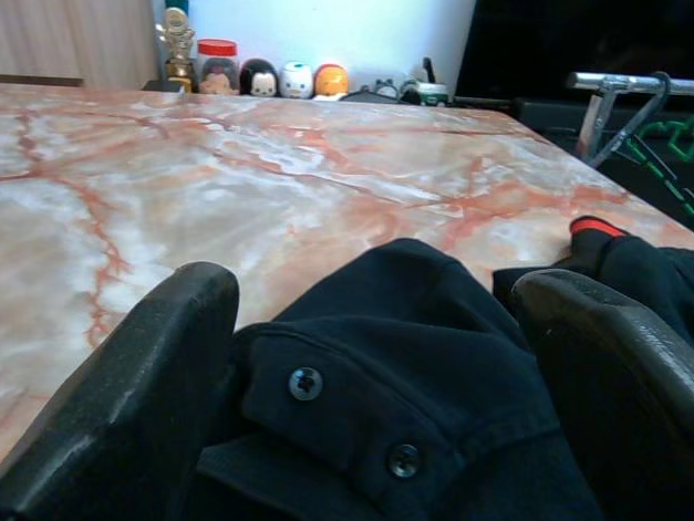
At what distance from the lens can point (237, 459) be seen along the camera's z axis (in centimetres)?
11.7

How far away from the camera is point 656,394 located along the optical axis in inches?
2.40

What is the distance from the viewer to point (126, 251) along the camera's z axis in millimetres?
310

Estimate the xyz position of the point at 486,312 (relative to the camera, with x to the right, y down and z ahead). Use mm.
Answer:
(59, 22, 189)

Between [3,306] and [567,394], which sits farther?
[3,306]

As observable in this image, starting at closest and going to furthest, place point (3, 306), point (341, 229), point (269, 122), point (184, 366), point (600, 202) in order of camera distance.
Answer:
1. point (184, 366)
2. point (3, 306)
3. point (341, 229)
4. point (600, 202)
5. point (269, 122)

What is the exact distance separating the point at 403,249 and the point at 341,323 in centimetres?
9.1

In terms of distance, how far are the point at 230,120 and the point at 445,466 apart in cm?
56.6

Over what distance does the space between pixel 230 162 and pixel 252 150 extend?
0.041 metres

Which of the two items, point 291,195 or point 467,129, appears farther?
point 467,129

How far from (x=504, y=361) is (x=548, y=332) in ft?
0.189

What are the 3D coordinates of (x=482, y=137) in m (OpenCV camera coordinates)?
(0.195, -0.177, 0.643)

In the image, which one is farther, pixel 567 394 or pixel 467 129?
pixel 467 129

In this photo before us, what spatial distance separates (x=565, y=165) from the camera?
567mm

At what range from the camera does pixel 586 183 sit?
0.514 meters

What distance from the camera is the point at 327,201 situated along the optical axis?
0.405 metres

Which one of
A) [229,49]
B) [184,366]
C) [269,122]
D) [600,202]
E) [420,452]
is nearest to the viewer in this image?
[184,366]

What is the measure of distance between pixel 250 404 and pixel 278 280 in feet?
0.581

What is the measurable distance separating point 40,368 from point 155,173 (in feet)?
0.824

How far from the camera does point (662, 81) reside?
64.2 centimetres

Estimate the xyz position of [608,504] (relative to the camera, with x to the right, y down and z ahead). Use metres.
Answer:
(0.042, 0.039, 0.071)

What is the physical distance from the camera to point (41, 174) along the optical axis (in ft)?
1.335

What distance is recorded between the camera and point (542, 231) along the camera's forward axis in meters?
0.393
